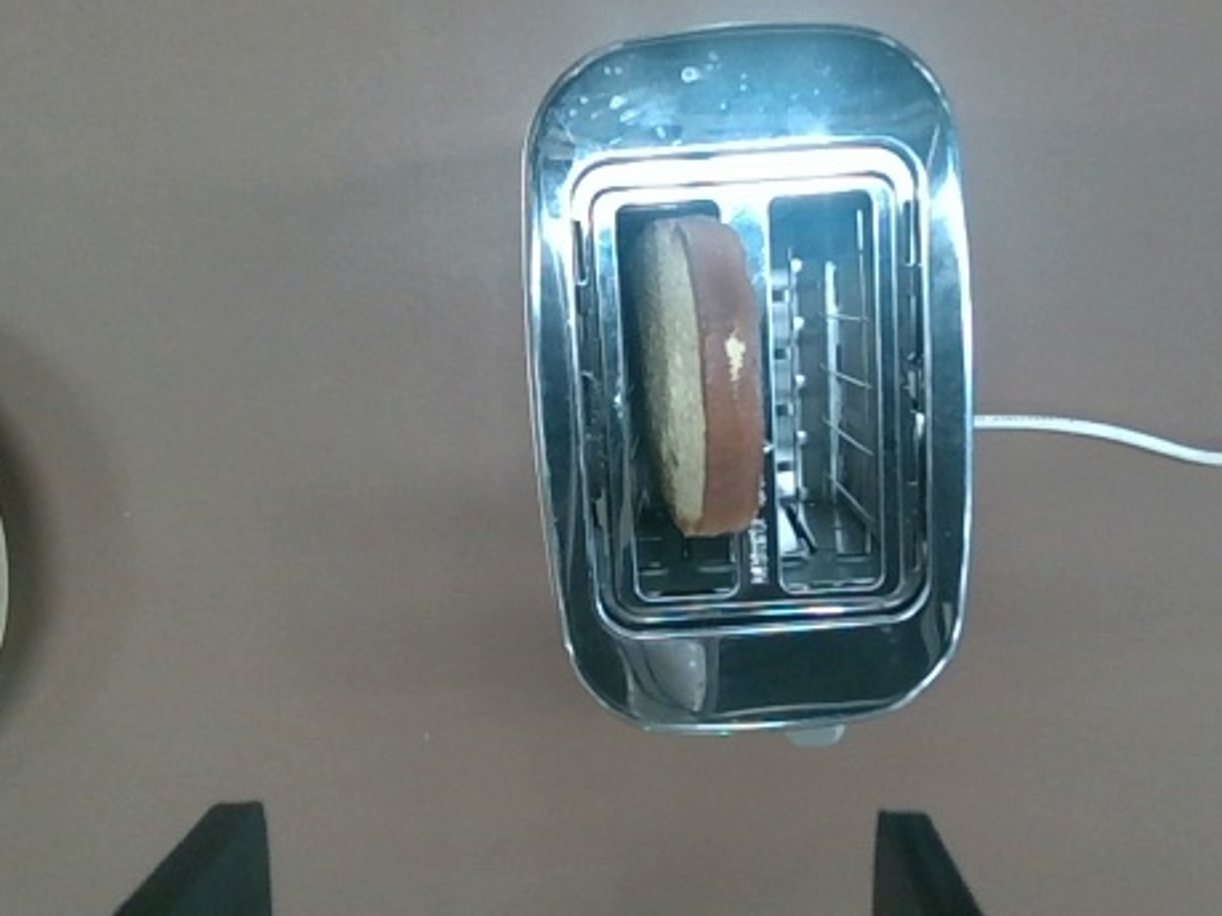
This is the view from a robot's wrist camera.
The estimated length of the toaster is 9.7 in.
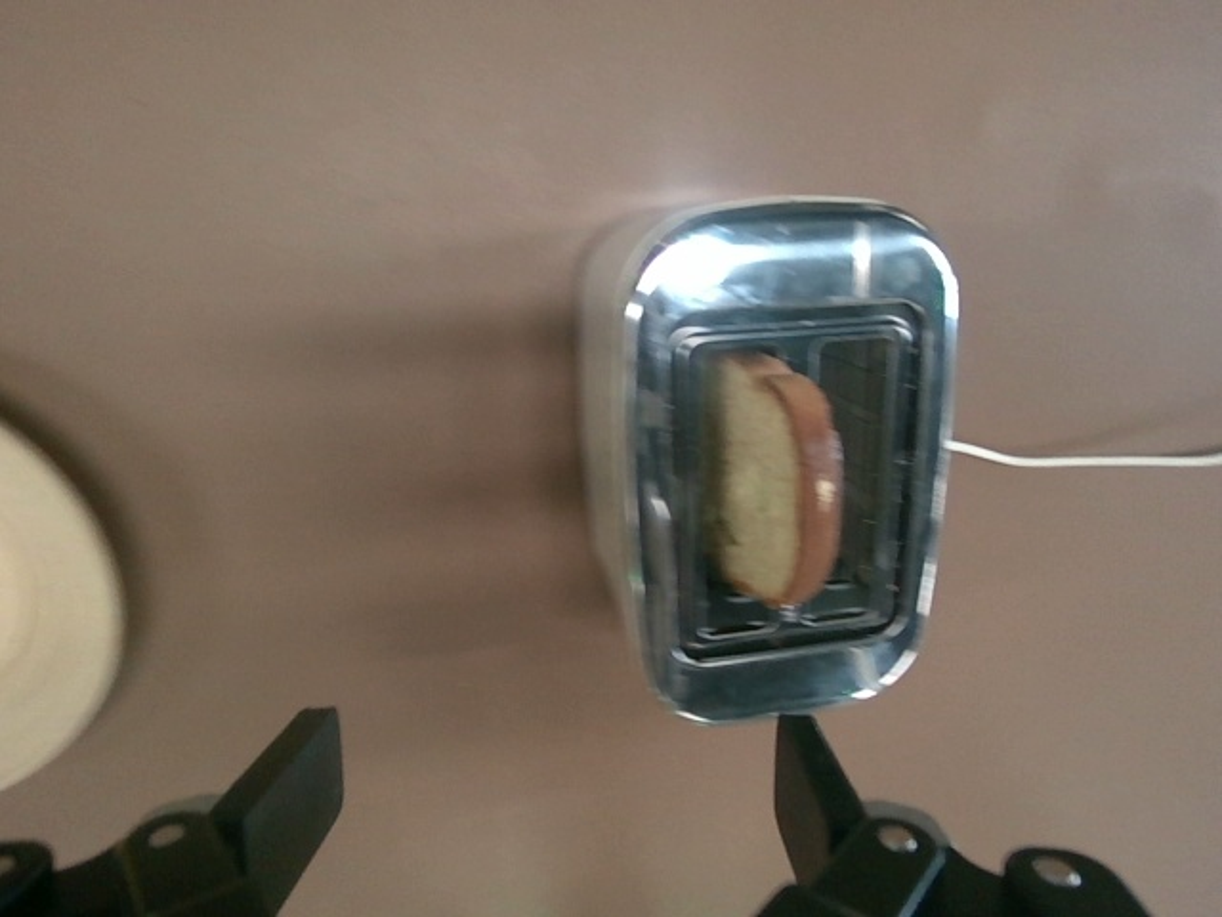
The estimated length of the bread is 4.2 in.
